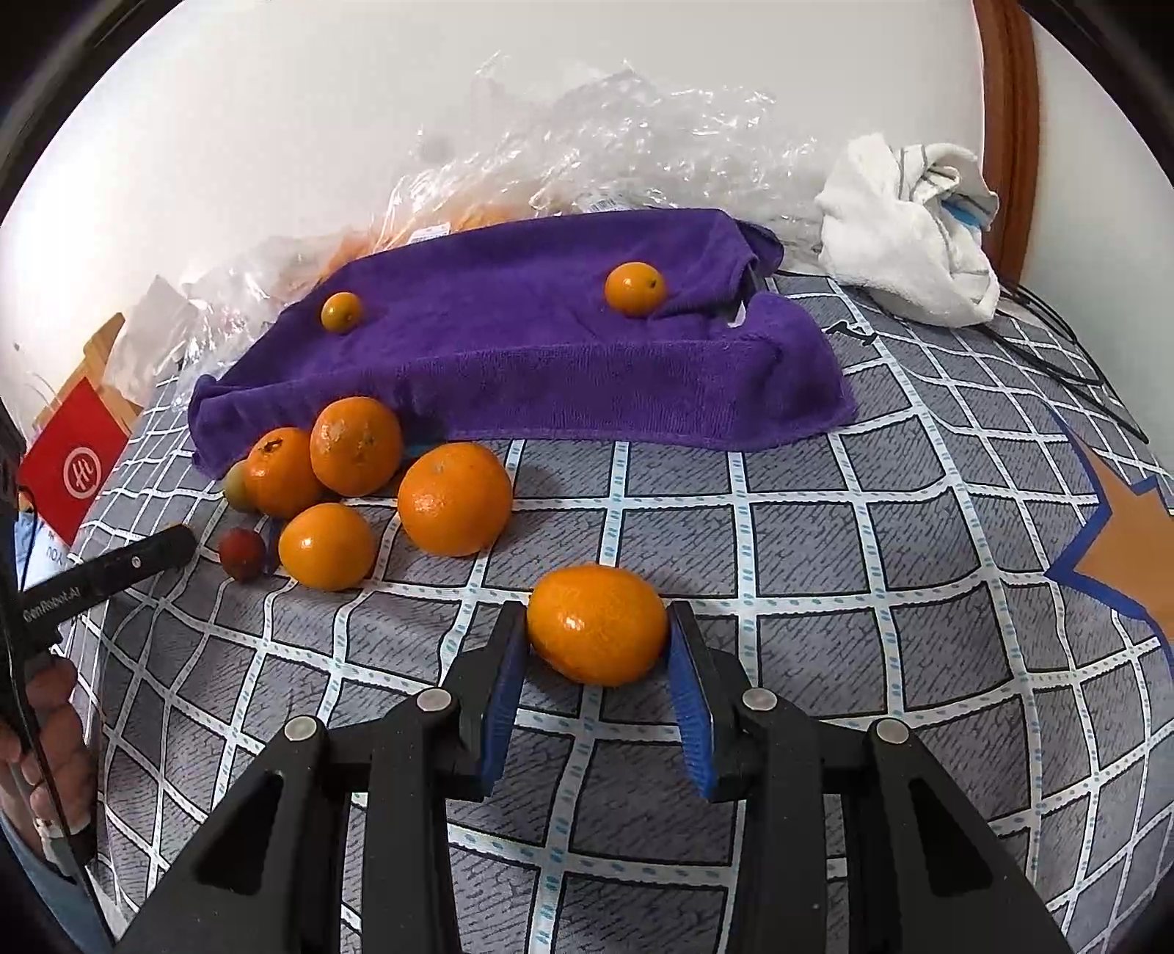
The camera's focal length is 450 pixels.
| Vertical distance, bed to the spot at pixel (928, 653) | 0.0 cm |
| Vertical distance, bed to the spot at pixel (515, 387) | 2.4 cm |
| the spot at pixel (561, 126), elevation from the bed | 11.5 cm |
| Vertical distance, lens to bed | 11.7 cm |
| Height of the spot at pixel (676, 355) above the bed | 3.3 cm |
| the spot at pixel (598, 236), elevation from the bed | 2.6 cm |
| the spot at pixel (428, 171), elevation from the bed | 10.0 cm |
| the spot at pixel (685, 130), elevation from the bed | 9.8 cm |
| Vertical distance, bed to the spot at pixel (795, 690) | 0.0 cm |
